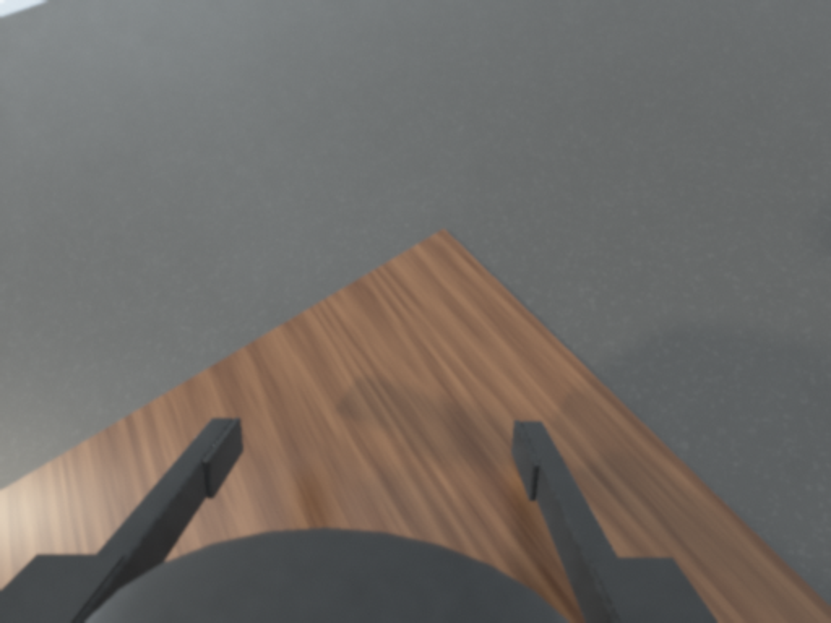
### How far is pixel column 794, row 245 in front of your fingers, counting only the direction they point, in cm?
about 7.2 cm

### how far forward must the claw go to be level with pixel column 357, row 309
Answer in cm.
about 7.7 cm

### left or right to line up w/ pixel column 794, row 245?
right

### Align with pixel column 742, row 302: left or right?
right

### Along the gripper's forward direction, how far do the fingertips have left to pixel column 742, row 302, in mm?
about 53 mm

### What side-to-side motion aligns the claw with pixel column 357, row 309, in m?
0.015 m left

